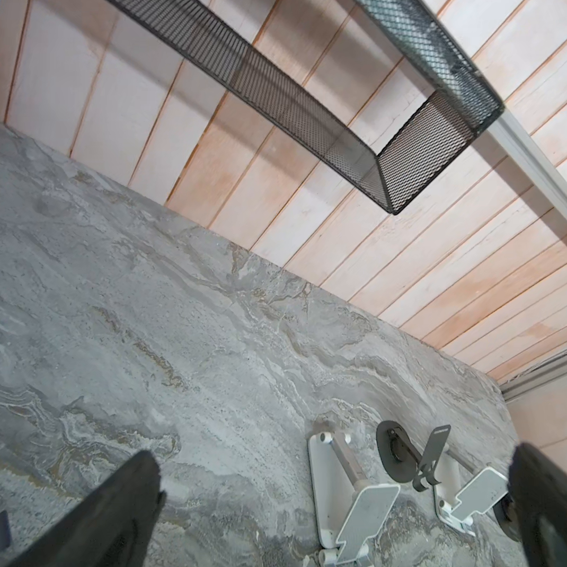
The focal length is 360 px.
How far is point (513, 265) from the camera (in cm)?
66.0
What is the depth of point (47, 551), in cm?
6.3
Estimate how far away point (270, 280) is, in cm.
57.4
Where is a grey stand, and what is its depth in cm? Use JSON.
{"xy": [352, 514], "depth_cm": 36.9}
